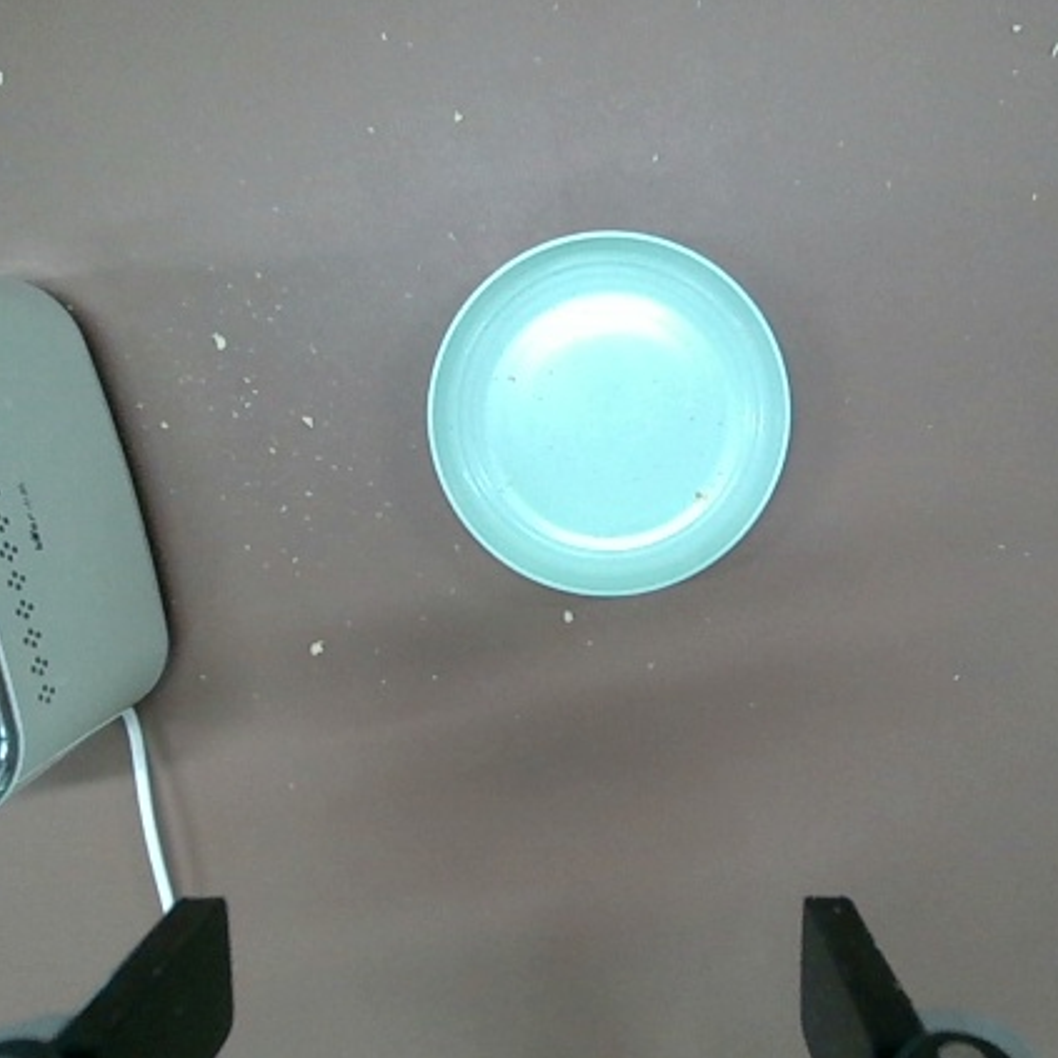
The span of the blue plate near (x=609, y=391) from edge to edge is 0.199 m.
Along the camera's viewing axis, the blue plate near (x=609, y=391) is 0.546 m out.
